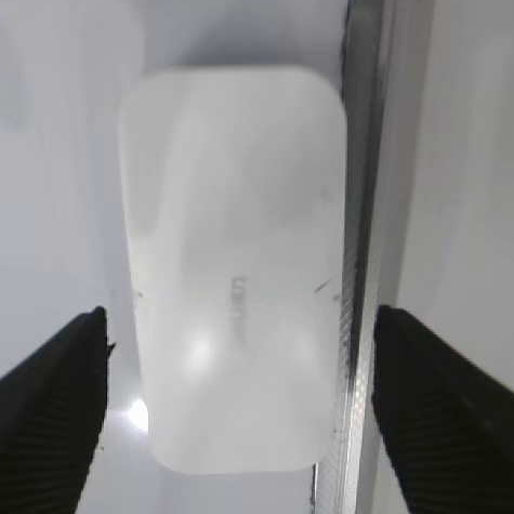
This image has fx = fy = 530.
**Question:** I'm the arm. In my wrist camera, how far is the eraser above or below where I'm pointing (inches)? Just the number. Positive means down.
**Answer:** -0.2

